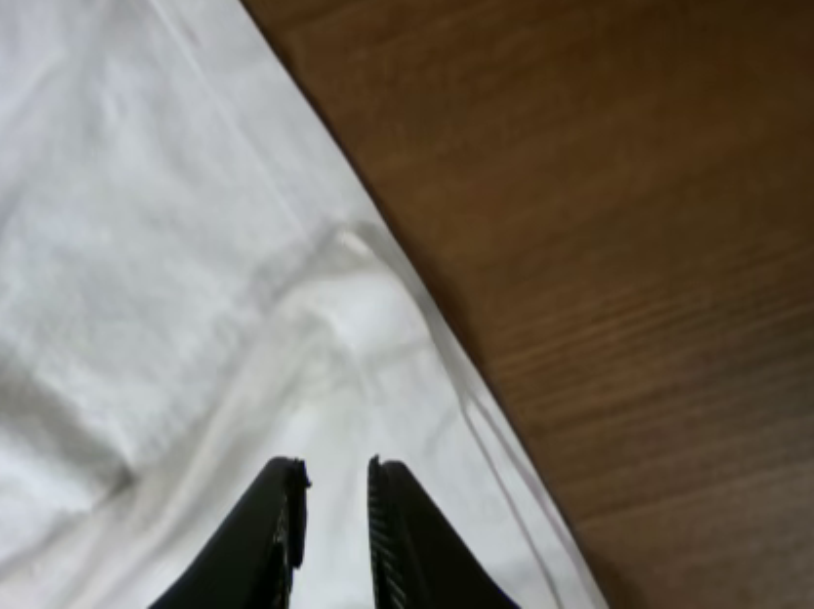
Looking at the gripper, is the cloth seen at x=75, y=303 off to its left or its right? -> left
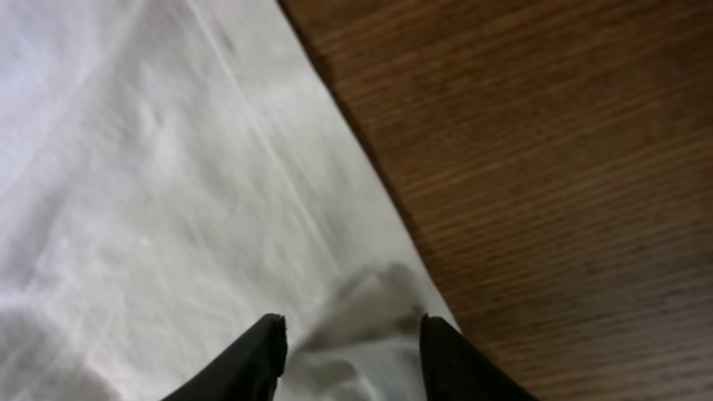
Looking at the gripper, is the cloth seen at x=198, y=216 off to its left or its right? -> left
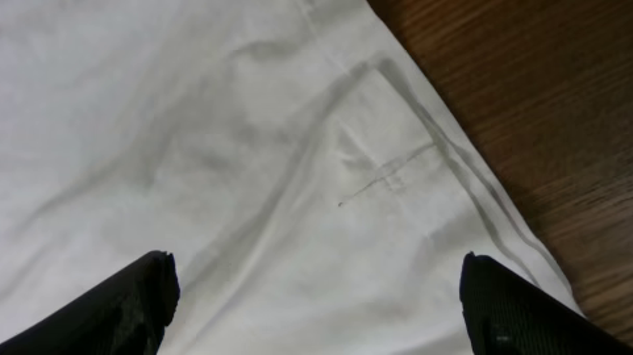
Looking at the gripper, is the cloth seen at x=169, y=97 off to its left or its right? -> left
